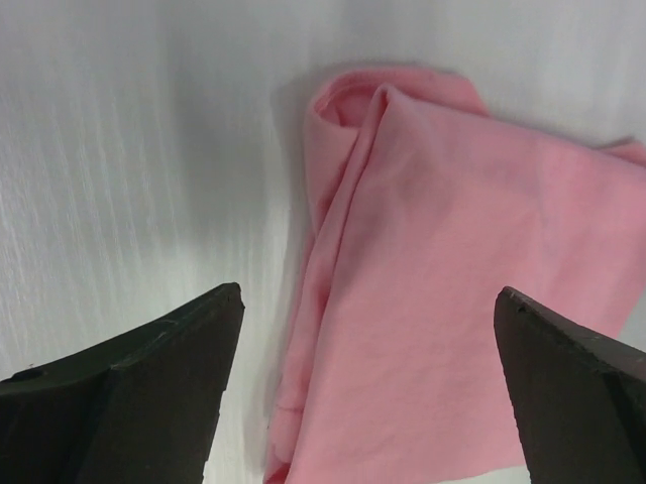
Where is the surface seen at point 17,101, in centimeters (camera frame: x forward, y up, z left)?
(14.2, 4.3, 9.4)

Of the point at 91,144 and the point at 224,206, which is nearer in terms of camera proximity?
the point at 91,144

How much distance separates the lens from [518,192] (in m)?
0.193

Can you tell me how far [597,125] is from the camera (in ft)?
0.739

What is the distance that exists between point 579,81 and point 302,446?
0.739 ft

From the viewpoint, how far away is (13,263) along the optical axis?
15.9 centimetres

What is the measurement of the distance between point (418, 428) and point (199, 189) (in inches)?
6.38

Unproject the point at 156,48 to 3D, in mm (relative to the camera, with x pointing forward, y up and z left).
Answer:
(149, 64, 54)

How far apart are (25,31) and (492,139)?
171 mm

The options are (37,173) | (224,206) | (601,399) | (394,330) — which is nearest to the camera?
(601,399)

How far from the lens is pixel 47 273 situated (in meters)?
0.164

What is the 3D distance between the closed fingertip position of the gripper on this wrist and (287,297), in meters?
0.060

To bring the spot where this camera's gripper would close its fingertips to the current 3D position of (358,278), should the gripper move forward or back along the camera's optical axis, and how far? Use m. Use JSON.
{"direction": "forward", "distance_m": 0.035}

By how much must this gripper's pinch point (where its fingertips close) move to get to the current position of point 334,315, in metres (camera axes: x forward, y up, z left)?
(0.038, -0.012, 0.009)

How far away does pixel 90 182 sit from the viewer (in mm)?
157

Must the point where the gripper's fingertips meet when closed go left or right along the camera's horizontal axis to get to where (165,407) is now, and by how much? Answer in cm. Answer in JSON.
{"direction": "left", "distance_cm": 4.9}

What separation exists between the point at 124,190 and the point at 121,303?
0.149ft

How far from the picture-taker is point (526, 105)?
0.673ft

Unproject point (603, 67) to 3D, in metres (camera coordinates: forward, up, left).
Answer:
(0.212, 0.091, -0.146)

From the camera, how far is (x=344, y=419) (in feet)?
0.678

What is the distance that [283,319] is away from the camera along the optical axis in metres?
0.203

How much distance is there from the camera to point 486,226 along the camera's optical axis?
0.192 m

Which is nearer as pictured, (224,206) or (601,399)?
(601,399)

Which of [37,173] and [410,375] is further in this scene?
[410,375]

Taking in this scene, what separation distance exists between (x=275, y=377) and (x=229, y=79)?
5.35 inches

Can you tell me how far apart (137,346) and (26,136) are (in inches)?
3.65

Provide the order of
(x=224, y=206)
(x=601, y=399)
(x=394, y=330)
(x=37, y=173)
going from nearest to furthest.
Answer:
(x=601, y=399) < (x=37, y=173) < (x=224, y=206) < (x=394, y=330)
